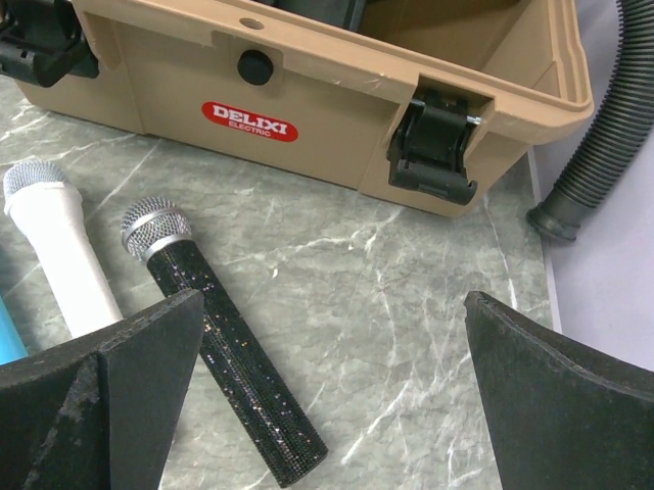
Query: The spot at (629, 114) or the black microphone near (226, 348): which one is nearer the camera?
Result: the black microphone near (226, 348)
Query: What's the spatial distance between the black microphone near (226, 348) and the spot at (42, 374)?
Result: 9.4 inches
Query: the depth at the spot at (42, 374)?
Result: 3.1 inches
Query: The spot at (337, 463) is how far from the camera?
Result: 12.6 inches
